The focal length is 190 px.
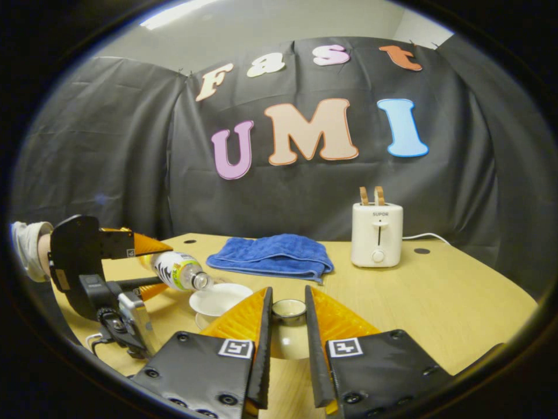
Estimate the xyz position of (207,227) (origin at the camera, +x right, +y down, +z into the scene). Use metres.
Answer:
(-0.407, 0.115, 0.997)

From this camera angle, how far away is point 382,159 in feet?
1.98

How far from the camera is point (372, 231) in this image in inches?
14.99

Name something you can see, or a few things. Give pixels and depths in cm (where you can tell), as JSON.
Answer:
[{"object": "toaster", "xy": [375, 234], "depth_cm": 37.8}, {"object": "table", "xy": [441, 302]}, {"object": "towel", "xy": [271, 256], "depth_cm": 44.9}]

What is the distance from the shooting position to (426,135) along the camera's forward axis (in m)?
0.48

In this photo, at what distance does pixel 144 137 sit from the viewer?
889 millimetres

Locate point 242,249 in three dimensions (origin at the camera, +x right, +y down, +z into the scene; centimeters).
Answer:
(-11.2, 13.5, 54.2)

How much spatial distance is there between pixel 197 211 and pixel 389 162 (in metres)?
1.00

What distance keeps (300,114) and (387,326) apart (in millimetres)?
861

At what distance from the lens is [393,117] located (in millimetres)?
537

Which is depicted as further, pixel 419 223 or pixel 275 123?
pixel 275 123

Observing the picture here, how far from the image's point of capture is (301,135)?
735 millimetres

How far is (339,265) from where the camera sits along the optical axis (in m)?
0.45

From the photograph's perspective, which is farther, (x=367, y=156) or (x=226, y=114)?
(x=226, y=114)

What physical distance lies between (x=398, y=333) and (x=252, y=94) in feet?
3.63

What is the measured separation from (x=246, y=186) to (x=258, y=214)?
162 millimetres

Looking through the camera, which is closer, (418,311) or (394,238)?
(418,311)

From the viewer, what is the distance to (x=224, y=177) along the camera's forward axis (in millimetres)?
925
